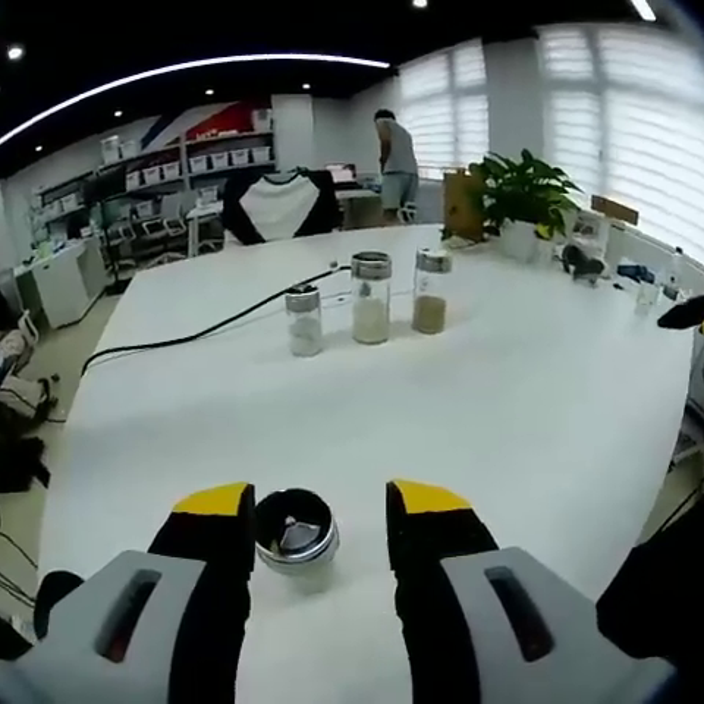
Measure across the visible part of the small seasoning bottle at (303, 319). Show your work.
Actual size ≈ 9.3 cm
Edge pixels: (301, 287), (307, 355)
Apparent size = √((307 - 301)² + (355 - 287)²) = 68 px
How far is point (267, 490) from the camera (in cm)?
24.7
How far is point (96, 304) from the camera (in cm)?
288.3
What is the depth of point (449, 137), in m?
2.63
